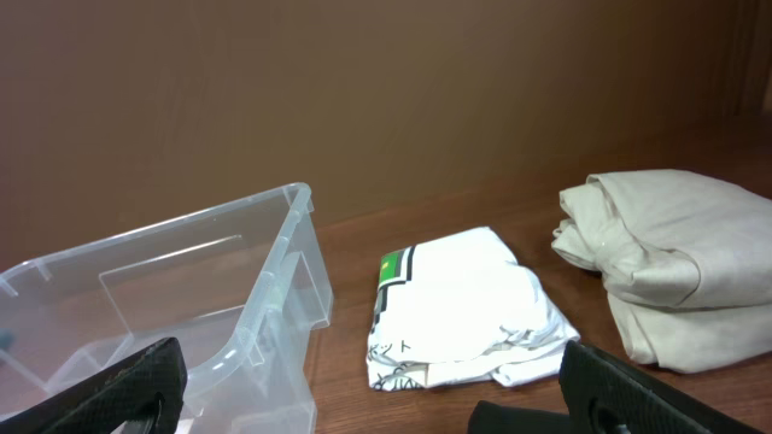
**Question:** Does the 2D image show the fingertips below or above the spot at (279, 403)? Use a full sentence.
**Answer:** In the 2D image, the fingertips are above the spot at (279, 403).

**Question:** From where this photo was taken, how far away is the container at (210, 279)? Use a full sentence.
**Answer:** The container is at a depth of 18.5 in.

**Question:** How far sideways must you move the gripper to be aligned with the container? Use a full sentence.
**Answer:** Lining my fingers up with the container takes a sideways move of 8.3 in to the left.

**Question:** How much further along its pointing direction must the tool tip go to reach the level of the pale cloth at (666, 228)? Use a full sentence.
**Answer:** Only counting the approach direction, the pale cloth at (666, 228) is forward of the fingertip plane by 7.9 in.

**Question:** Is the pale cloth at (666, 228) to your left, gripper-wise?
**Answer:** No.

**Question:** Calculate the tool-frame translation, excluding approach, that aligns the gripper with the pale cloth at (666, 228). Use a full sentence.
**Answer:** The in-plane displacement from the gripper axis to the pale cloth at (666, 228) amounts to 8.7 in to the right and 2.5 in down.

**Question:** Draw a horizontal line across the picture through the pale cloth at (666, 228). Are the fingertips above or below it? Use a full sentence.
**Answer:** The fingertips appear below the pale cloth at (666, 228) in the picture.

